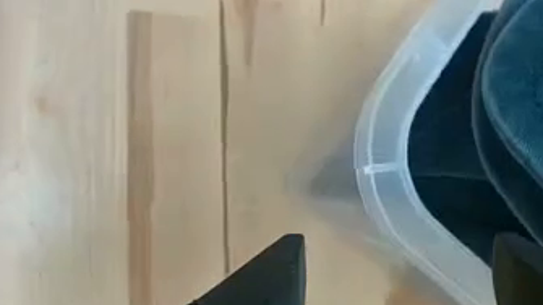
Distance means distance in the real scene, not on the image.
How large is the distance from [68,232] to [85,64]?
7.7 cm

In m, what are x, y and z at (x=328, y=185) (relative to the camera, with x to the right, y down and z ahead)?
(0.031, 0.018, 0.283)

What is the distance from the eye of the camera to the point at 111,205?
0.25m

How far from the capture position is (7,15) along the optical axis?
253mm

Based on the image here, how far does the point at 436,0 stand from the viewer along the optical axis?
0.32 metres

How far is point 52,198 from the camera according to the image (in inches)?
9.79

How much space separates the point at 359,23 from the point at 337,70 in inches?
1.24

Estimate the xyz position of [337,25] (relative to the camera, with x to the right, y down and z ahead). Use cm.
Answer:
(3.8, -7.1, 29.6)

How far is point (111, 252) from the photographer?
252 millimetres

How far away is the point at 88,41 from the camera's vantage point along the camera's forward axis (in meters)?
0.26

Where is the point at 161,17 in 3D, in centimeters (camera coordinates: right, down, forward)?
(-5.2, -6.5, 27.0)

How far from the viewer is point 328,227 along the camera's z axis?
28.0 cm

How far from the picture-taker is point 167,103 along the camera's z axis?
266 millimetres

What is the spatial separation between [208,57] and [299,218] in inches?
3.67

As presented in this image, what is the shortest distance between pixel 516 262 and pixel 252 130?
19.9 centimetres

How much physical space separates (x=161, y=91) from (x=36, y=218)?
0.08m

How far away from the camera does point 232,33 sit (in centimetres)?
27.9
